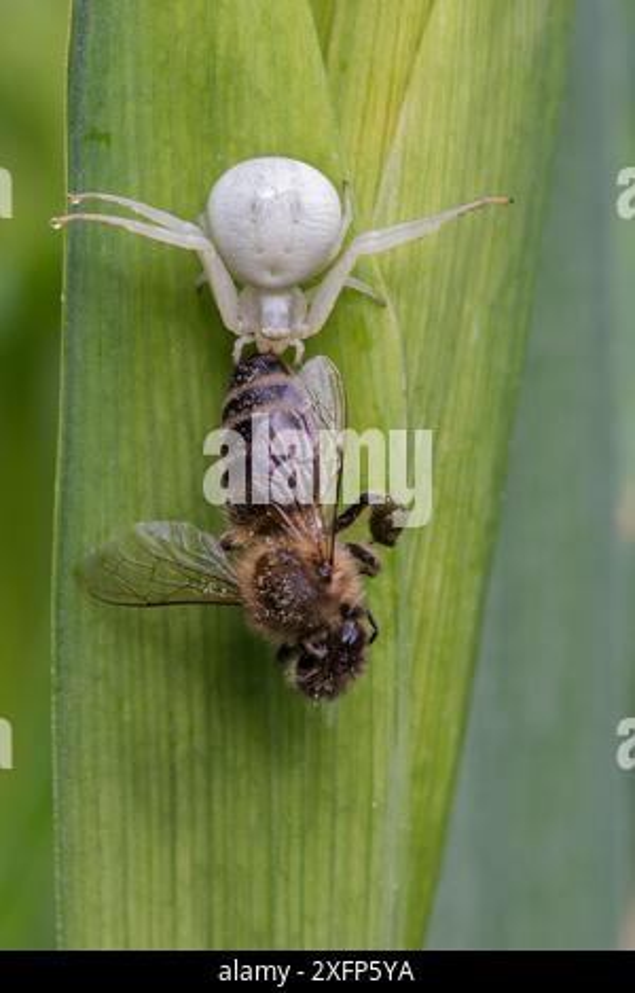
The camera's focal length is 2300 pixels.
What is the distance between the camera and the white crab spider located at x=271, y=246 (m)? 0.093 m.
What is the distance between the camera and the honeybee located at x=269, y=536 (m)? 0.095 m.
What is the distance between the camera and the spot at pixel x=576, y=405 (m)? 0.111 m.
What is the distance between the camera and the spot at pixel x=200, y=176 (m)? 0.090 m.
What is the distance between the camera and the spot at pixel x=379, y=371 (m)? 0.090 m.
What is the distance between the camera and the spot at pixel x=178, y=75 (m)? 0.088 m.
